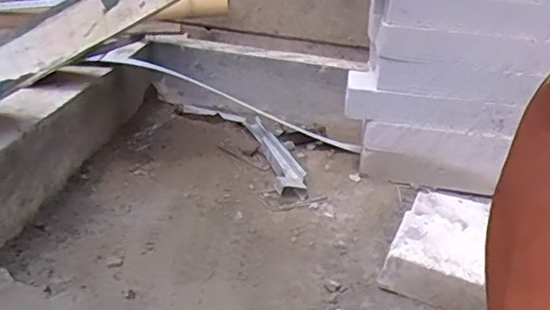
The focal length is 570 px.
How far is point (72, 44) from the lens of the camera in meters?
1.446

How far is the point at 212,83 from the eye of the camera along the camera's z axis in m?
2.022

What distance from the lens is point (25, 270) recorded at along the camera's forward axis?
1.134 m

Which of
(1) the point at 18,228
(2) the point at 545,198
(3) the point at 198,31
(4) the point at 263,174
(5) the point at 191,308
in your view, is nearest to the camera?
(2) the point at 545,198

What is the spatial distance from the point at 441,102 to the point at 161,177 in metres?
0.834

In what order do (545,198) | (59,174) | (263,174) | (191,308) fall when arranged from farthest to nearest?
(263,174)
(59,174)
(191,308)
(545,198)

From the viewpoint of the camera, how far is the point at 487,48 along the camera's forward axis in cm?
160.7

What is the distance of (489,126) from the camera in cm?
167.2

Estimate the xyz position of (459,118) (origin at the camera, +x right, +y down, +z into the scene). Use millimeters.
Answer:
(542, -106, 1681)

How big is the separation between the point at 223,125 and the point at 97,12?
1.880 feet

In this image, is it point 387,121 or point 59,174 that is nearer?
point 59,174

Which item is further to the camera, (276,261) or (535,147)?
(276,261)

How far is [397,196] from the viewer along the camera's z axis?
1669 millimetres

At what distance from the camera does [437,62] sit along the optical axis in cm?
163.9

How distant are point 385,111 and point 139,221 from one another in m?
0.792

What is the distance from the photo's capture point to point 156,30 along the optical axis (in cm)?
203.6

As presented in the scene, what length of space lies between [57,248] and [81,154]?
0.389 metres

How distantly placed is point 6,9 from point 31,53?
89.3 cm

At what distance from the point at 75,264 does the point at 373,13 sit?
3.855 feet

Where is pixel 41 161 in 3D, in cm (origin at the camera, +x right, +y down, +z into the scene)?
(-53.6, 1.6, 131.2)

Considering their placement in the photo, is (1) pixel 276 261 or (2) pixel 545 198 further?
(1) pixel 276 261

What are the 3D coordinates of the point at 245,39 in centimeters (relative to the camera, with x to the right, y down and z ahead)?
(-11.8, -45.9, 227.8)

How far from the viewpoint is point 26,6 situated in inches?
85.68
